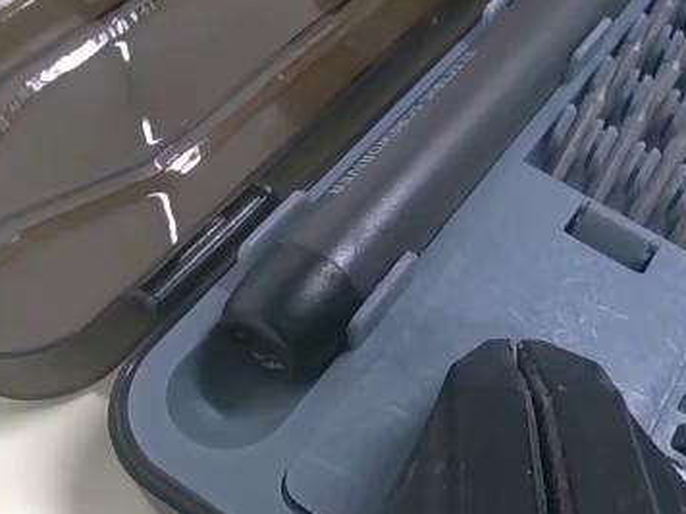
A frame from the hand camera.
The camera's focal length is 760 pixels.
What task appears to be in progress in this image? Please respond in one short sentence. The gripper appears to be reaching into an open tool case, possibly to pick up or put away an item.
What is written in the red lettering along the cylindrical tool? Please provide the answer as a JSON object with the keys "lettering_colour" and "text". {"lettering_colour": "grey, not red", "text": "ELECTRIC SCREWDRIVER"}
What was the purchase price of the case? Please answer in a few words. The photo cannot show that.
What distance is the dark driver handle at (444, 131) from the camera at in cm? approx. 11.8 cm
